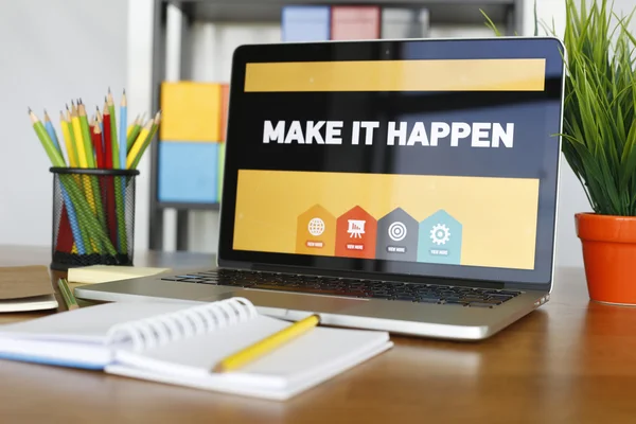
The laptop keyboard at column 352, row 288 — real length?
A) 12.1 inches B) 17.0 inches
A
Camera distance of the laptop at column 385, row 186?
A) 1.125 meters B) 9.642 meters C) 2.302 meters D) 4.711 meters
A
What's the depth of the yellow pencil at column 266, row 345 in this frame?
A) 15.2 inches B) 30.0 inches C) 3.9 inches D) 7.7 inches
B
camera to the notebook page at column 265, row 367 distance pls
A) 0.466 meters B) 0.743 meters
B
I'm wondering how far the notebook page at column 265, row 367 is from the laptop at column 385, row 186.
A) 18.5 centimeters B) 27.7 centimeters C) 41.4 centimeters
C
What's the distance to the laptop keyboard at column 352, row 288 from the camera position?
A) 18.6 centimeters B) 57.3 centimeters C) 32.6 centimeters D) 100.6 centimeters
D
